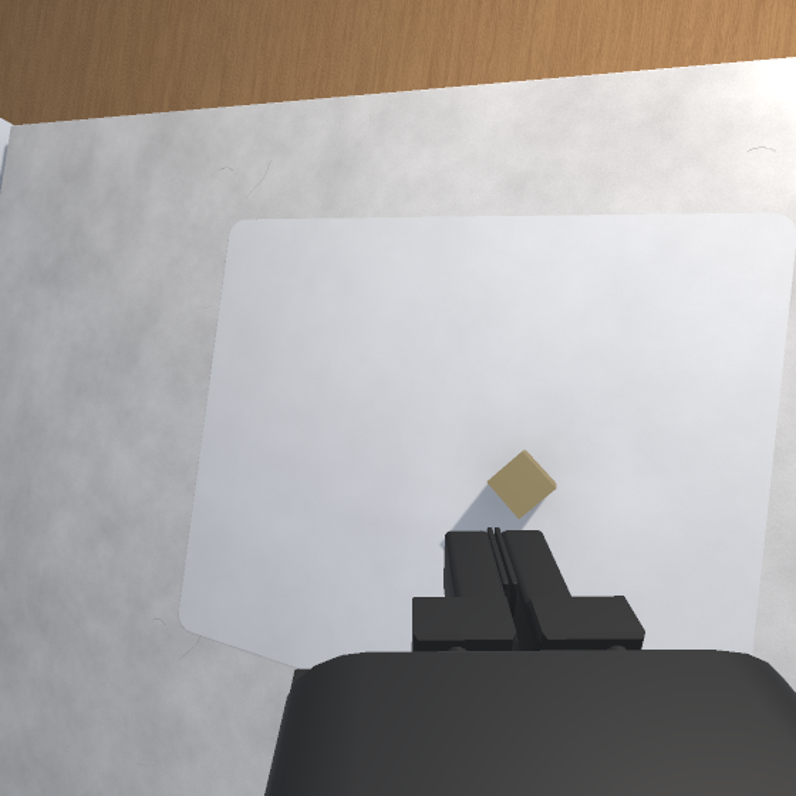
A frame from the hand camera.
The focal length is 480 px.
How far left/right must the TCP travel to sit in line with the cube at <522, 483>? Right by 3.5 centimeters.
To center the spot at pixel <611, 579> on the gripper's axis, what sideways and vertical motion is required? Right by 8.5 centimeters, down by 8.0 centimeters.
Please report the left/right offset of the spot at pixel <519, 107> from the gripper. Right by 4.4 centimeters.
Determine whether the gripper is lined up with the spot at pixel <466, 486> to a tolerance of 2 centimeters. No.
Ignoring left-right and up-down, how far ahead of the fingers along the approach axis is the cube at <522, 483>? ~9.2 centimeters.
